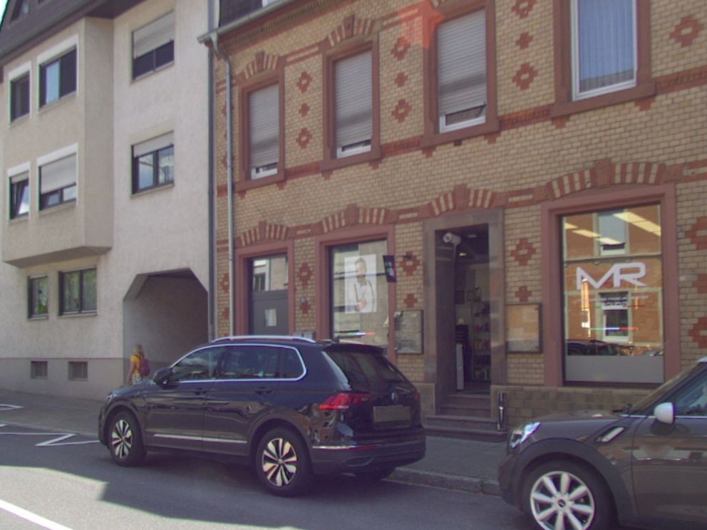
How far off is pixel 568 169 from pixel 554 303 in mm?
1850

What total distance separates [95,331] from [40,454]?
690cm

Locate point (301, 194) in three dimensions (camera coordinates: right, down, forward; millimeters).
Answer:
(-993, -1283, 13490)

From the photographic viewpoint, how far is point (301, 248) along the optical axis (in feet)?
44.1

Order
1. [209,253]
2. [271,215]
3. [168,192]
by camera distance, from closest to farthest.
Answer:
1. [271,215]
2. [209,253]
3. [168,192]

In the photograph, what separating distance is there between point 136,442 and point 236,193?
715cm

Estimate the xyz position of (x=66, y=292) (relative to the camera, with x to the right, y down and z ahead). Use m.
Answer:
(-8.02, 0.73, 19.21)

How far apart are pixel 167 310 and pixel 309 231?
6438mm

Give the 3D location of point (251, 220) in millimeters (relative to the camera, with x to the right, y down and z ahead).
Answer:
(-2058, -871, 14298)

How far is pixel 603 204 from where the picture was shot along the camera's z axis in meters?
10.2

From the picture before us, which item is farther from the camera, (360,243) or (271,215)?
(271,215)

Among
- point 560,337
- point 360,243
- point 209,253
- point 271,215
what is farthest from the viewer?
point 209,253

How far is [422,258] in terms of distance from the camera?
11848mm

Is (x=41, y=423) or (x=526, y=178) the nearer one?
(x=526, y=178)

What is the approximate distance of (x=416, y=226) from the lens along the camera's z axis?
11.9 metres

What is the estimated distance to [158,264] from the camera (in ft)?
53.2

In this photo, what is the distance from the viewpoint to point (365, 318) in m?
12.7

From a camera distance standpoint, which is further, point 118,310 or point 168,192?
point 168,192

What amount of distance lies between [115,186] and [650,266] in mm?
12285

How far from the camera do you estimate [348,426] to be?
274 inches

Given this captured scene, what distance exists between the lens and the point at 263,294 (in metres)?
15.0

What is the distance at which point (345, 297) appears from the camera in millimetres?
12924

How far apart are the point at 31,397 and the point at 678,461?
60.9 feet
